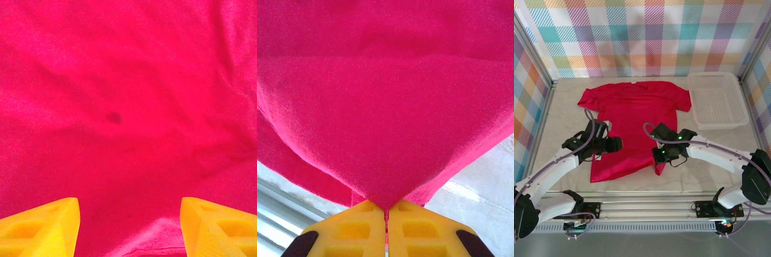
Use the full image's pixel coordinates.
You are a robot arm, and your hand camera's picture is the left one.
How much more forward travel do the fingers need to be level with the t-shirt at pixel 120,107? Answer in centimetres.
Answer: Around 14.2 cm.
